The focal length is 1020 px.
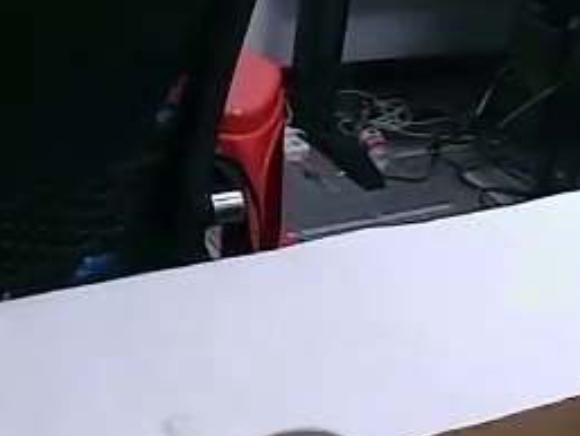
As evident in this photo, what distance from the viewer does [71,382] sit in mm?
555

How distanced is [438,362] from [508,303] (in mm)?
89

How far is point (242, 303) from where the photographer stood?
2.088ft

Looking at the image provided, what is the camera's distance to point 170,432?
0.526 metres

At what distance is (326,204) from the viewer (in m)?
2.302

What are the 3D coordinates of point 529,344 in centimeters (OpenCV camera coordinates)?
(15.0, 7.8, 62.4)

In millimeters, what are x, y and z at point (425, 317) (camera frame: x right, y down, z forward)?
(86, 63, 642)

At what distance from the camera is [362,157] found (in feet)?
7.892

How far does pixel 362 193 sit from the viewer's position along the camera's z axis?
92.59 inches

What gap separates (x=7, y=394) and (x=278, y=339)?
0.513ft

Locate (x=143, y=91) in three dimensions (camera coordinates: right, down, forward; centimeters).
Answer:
(-12.2, -10.4, 87.9)

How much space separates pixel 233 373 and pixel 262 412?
37mm

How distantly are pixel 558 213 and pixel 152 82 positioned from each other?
0.355 m

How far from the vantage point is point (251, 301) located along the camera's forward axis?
0.639 metres

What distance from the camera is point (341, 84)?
2.836 meters

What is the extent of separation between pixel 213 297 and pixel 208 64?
0.324m

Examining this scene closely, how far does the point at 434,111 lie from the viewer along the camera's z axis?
9.034ft
